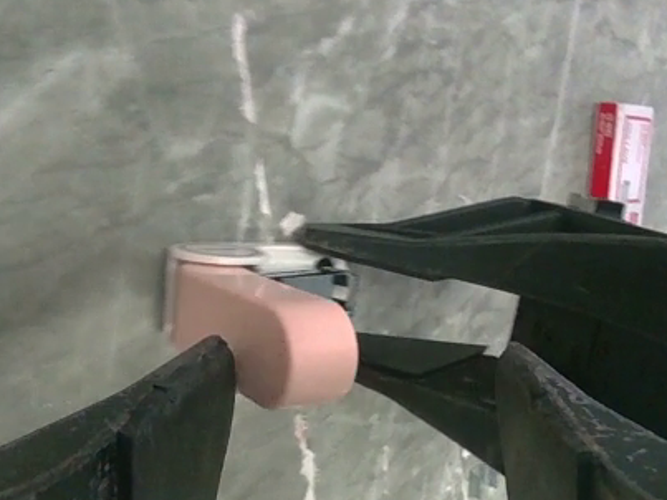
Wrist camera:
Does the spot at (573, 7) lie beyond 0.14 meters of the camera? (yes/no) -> Yes.
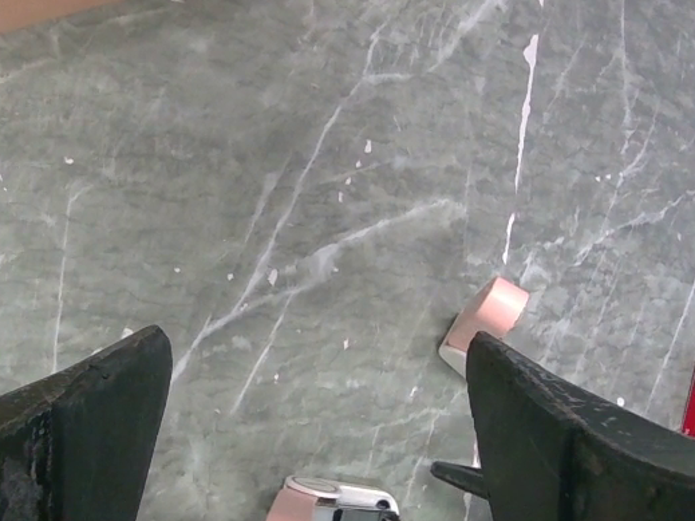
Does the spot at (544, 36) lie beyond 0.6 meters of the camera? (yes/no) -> No.
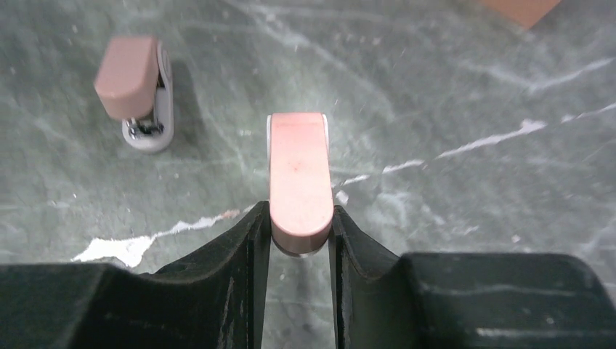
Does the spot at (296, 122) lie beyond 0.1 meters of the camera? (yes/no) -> Yes.
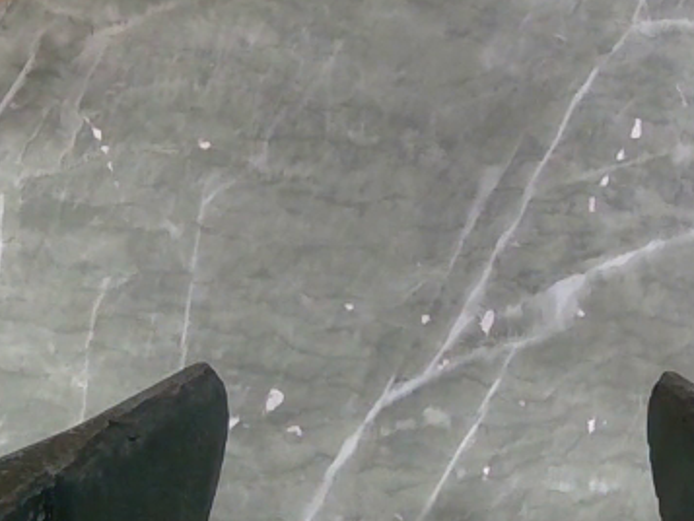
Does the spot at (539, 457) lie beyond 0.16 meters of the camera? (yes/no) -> Yes.
